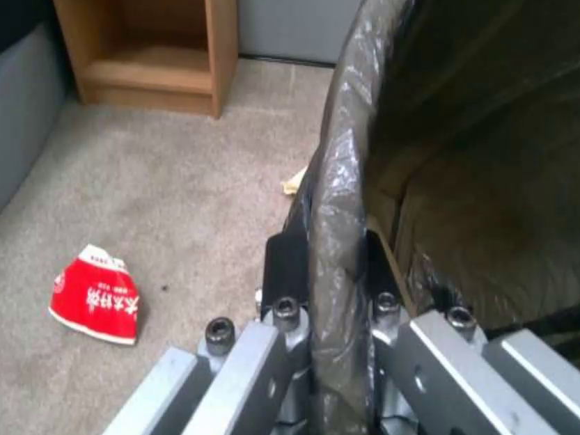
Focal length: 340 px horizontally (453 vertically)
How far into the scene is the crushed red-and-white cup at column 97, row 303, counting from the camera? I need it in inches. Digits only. 21.9
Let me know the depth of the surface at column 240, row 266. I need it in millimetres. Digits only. 664
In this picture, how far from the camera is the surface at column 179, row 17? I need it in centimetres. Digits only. 113.8
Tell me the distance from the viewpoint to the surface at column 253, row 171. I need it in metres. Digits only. 0.837
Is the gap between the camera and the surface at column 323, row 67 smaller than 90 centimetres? No.
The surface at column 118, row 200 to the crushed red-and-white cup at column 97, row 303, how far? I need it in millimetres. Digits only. 248
